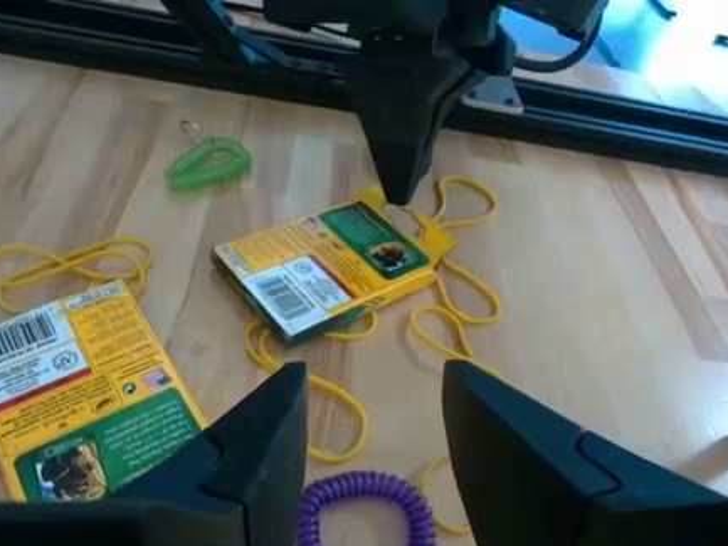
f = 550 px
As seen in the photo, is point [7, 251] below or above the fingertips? Above
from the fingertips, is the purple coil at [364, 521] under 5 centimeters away No
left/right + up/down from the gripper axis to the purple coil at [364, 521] Right 0.1 centimeters and down 9.9 centimeters
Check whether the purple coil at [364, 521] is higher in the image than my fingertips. No
